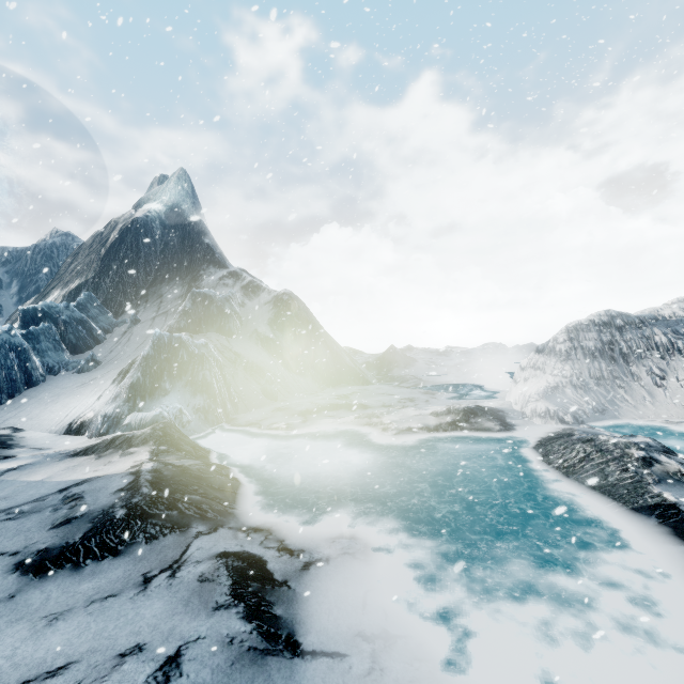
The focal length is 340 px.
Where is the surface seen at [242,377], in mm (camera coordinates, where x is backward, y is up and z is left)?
(-26547, -2779, 7757)

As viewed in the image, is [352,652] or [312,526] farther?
[312,526]

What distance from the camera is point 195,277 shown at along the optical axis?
41.4 meters

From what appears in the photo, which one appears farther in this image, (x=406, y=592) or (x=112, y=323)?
(x=112, y=323)

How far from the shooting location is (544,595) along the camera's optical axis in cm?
561

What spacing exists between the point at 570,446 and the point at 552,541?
4469 mm

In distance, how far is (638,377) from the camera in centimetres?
1711

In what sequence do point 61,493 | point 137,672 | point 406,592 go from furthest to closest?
1. point 61,493
2. point 406,592
3. point 137,672

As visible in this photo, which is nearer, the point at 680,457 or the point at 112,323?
the point at 680,457

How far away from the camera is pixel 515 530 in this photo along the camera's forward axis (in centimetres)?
757

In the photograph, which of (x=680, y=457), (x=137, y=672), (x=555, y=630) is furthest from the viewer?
(x=680, y=457)

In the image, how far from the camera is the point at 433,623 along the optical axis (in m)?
5.11

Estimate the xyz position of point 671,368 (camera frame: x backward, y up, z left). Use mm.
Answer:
(-16922, -1296, -16314)

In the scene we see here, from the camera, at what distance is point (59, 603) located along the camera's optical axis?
18.5 feet

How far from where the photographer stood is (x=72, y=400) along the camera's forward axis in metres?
22.4

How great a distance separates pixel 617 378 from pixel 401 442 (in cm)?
1204

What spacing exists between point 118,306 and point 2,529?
35.5 metres

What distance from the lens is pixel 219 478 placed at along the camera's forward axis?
1056cm

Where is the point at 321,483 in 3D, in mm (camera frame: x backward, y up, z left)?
(-11039, -4571, 673)

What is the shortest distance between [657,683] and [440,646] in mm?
2480

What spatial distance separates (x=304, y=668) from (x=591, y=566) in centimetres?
534

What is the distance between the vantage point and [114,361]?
92.2 feet

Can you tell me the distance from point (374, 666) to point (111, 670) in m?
3.18
